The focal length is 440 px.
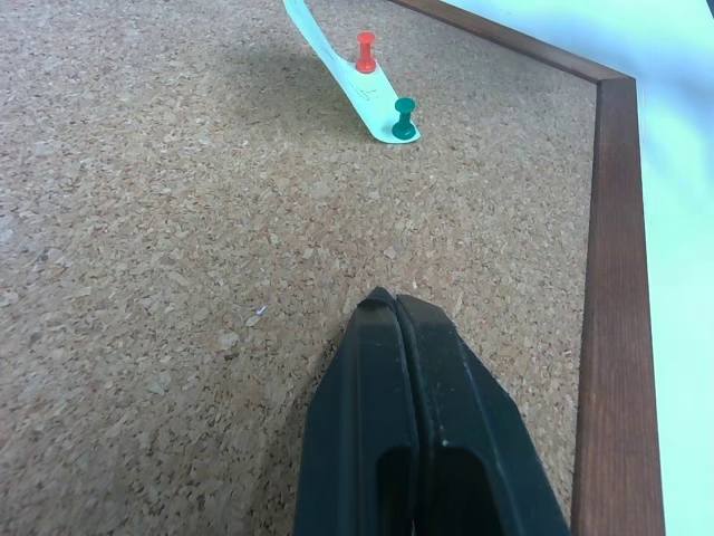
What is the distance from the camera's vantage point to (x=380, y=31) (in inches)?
7.53

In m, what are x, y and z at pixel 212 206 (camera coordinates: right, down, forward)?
(-0.038, -0.017, 0.113)

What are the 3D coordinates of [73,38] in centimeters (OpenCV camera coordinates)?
(-9.4, -7.7, 14.2)

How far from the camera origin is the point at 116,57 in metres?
0.141

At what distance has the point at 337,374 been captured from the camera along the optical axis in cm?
7.5

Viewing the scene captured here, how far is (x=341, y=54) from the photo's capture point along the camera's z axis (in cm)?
17.3

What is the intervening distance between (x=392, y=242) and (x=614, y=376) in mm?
64

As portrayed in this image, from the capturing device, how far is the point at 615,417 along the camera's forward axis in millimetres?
100

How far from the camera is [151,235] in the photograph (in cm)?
10.4

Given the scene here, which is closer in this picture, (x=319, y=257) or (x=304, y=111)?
(x=319, y=257)

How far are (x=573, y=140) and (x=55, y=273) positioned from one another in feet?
0.582

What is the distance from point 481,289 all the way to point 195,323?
2.81 inches

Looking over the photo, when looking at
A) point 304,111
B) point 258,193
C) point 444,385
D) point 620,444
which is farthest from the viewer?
point 304,111

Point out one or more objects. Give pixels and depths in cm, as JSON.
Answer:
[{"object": "red pushpin", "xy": [366, 53], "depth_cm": 16.4}, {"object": "green pushpin", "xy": [404, 120], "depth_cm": 14.1}]

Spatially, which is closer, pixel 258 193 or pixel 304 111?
pixel 258 193

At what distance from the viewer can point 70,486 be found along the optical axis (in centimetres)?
7.2

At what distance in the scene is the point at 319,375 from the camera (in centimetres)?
9.3

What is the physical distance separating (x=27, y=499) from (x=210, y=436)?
2.9cm
